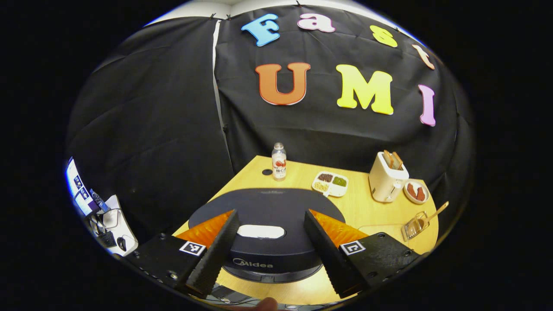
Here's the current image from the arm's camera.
The nearer to the camera, of the surface at column 220, row 172 and the surface at column 173, row 191, is the surface at column 173, row 191.
The distance from the camera to the surface at column 298, row 74 comes out to 0.595 metres.
The picture puts the surface at column 216, row 92 at a depth of 0.778 metres.
The surface at column 223, row 87 sits 0.733 metres from the camera.
The straight-line distance between the surface at column 298, row 74 and the surface at column 372, row 161 is 0.676 metres.
In camera coordinates, the surface at column 227, row 143 has a depth of 0.975 metres.
The actual distance between the surface at column 220, row 172 and the surface at column 223, row 87 is close to 0.715 metres.
